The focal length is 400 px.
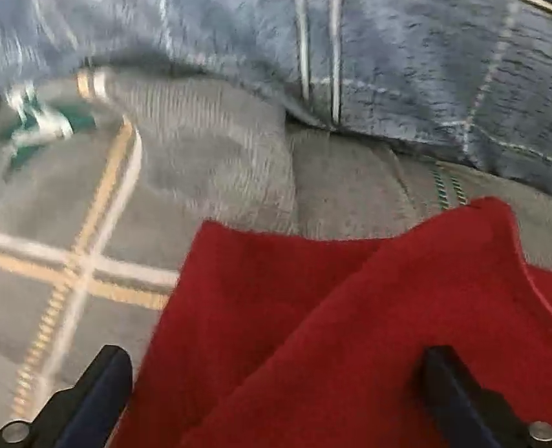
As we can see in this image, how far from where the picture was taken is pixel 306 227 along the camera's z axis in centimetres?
15.8

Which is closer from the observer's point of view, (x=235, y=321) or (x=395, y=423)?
(x=395, y=423)

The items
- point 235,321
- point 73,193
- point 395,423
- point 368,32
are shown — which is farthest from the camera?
point 73,193

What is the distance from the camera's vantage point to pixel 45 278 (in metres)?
0.152

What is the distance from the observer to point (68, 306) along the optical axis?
0.146m

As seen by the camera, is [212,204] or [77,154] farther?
[77,154]

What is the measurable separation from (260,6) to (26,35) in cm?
16.5

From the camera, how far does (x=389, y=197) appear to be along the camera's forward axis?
16.9 cm

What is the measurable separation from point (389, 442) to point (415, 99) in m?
0.138

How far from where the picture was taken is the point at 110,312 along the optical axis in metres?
0.144

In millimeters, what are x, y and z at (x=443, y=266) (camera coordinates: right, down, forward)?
(53, 13, 118)

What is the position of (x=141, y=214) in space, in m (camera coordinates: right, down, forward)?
(-0.058, -0.004, 0.164)

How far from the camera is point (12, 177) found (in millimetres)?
192

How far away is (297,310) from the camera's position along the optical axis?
125 millimetres

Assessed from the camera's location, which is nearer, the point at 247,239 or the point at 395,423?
the point at 395,423

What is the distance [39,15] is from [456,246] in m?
0.237

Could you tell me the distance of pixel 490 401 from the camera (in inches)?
3.00

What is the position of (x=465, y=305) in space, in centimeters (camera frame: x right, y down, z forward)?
(6.0, 2.5, 11.5)

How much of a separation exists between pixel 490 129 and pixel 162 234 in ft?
0.499

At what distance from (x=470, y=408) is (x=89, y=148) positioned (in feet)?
0.624

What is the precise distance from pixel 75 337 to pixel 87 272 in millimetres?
28

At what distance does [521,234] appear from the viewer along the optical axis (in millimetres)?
161

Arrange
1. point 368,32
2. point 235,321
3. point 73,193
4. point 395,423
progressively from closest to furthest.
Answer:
point 395,423, point 235,321, point 368,32, point 73,193
